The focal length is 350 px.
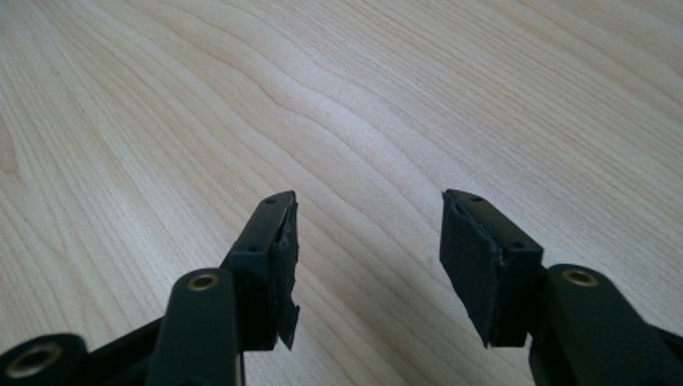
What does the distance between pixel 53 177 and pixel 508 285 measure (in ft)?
0.600

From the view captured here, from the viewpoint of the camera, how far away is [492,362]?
0.115 m

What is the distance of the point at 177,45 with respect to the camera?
17.7 centimetres

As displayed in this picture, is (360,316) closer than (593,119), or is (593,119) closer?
(360,316)

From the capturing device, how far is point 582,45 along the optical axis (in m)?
0.157

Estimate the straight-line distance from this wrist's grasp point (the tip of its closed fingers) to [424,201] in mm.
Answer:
34

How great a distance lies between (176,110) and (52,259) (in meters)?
0.080

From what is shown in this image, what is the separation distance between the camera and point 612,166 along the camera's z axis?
13.5 cm

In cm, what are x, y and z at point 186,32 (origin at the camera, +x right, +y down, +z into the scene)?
(-8.0, -8.3, 18.0)

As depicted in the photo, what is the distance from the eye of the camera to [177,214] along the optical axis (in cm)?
14.3

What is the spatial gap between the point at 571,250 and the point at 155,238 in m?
0.158

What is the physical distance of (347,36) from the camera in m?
0.170

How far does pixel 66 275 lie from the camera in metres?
0.137

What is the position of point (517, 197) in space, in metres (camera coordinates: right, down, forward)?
(0.068, 0.002, 0.134)

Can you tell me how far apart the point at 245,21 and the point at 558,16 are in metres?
0.153

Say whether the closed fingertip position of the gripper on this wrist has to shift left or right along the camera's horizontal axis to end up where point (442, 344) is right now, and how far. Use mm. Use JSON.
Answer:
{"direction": "right", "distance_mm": 25}

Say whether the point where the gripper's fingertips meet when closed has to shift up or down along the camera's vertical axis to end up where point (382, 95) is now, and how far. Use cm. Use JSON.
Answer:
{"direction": "up", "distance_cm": 5.0}

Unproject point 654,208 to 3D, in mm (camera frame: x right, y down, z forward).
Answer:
(116, 6, 128)

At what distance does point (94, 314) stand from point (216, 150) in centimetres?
7.8

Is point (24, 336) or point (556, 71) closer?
point (24, 336)

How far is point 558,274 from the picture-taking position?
66 mm

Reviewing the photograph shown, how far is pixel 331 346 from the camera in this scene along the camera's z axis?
0.120m

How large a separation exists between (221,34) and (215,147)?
0.066 meters

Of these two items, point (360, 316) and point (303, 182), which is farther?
point (303, 182)

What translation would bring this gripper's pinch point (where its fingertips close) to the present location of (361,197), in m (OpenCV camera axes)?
(-0.001, -0.005, 0.027)
